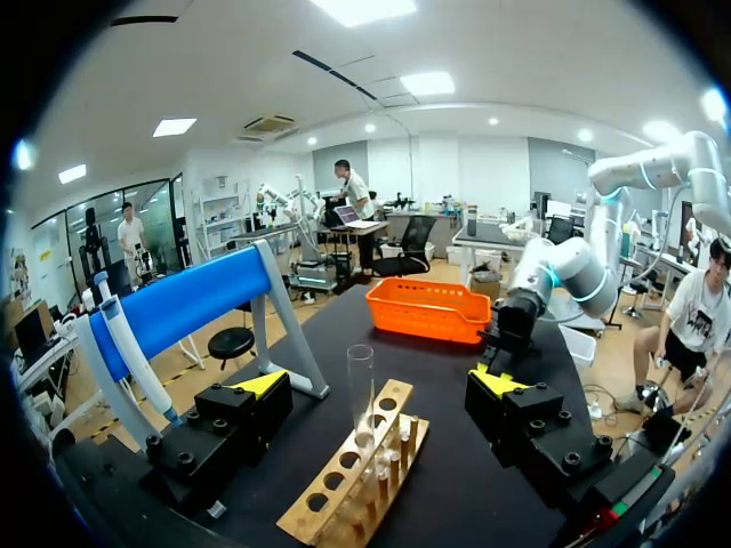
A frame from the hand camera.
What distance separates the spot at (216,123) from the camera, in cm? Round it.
247 cm

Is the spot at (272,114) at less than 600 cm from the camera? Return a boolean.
true

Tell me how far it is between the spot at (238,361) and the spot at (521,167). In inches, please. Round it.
222 in

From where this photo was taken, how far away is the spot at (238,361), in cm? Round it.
162 cm

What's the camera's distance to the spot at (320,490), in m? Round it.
0.16 m

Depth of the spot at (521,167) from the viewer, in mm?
3960 mm

